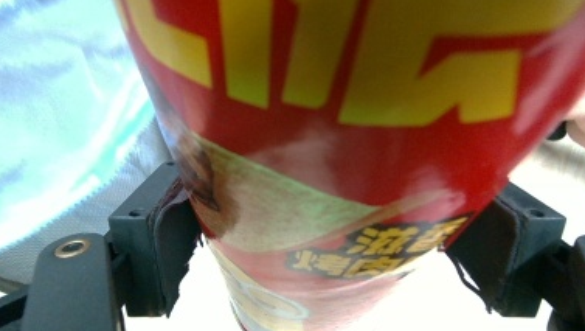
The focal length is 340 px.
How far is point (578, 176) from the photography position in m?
0.43

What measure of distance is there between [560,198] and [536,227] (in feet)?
1.42

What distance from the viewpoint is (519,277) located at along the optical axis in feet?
0.25

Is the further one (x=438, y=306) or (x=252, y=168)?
(x=438, y=306)

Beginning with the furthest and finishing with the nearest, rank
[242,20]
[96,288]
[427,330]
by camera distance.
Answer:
[427,330], [96,288], [242,20]

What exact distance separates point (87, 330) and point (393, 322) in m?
0.32

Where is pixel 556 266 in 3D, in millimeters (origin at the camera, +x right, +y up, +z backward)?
(56, -21, -71)

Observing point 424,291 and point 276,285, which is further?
point 424,291

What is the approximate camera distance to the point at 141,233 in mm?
71

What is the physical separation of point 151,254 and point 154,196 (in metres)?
0.01

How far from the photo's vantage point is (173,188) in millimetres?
85

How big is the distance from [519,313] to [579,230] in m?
0.41

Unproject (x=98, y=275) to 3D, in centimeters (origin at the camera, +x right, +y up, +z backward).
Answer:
(-3.4, -2.0, -6.0)

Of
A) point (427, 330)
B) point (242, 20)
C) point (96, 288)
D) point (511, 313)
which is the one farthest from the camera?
point (427, 330)

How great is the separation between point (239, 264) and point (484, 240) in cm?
6.0

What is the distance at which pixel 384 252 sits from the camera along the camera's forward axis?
0.06m

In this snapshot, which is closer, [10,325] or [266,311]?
[10,325]

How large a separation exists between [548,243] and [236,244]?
6.8 centimetres

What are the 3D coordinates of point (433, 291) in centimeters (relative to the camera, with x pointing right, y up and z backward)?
(13.8, -12.3, -33.1)

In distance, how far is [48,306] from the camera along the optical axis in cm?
5.3

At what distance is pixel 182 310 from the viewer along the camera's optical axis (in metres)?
0.32

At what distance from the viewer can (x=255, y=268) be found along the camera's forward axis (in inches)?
2.79

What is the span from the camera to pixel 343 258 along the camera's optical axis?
62 millimetres
